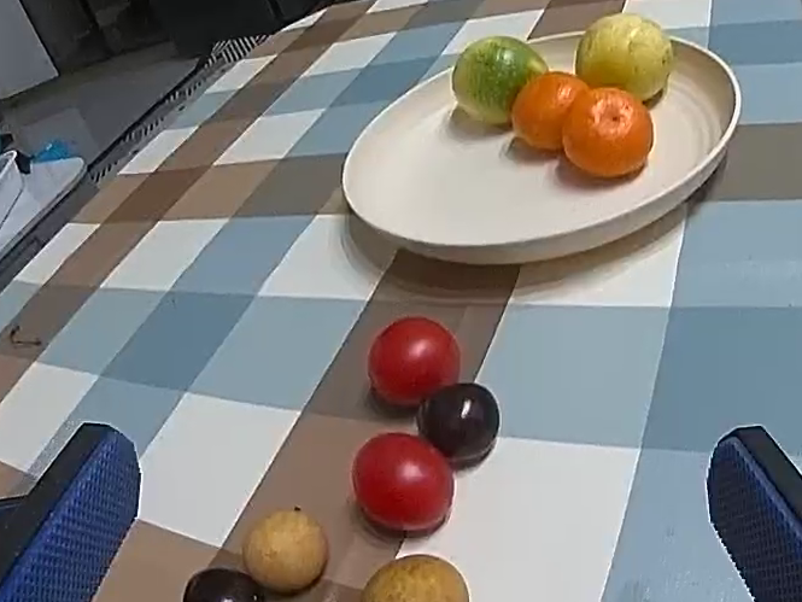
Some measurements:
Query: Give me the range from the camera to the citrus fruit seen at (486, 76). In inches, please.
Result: 15.4 inches.
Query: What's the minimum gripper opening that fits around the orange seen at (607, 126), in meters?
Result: 0.042 meters.
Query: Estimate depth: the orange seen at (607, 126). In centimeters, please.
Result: 32.5 centimeters.
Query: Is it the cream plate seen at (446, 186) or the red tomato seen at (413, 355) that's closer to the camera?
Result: The red tomato.
